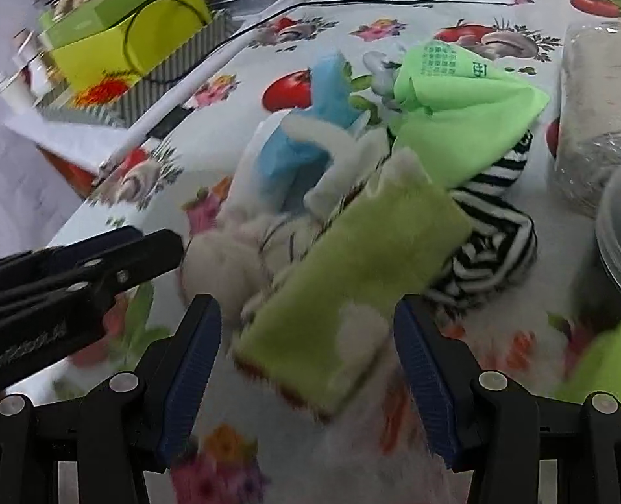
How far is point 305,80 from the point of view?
335mm

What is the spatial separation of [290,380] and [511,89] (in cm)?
17.8

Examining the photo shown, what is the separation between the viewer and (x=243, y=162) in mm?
269

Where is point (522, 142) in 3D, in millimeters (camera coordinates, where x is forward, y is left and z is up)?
(186, -114, 55)

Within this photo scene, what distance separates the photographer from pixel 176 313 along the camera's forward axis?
228mm

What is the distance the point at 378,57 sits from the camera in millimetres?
257

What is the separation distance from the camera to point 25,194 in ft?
2.93

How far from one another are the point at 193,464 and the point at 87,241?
0.403 ft

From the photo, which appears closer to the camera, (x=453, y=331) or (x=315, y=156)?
(x=453, y=331)

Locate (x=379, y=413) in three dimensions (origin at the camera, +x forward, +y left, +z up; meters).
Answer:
(0.145, -0.027, -0.063)

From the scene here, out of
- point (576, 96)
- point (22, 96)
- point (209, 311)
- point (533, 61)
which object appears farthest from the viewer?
point (22, 96)

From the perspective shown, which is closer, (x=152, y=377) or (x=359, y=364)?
(x=152, y=377)

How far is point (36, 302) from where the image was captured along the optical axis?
0.11 meters

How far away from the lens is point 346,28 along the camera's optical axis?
14.92 inches

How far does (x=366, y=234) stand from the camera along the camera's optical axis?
0.14m

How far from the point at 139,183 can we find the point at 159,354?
274 millimetres

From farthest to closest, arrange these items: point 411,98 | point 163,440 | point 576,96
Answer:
point 411,98 → point 576,96 → point 163,440

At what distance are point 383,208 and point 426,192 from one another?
2.0 centimetres

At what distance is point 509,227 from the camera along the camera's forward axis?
0.16m

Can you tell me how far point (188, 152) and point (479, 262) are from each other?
26.1 cm

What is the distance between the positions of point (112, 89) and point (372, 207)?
1.570ft

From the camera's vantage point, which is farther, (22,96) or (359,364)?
(22,96)

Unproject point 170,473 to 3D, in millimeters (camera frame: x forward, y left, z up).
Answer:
(169, 68, -113)
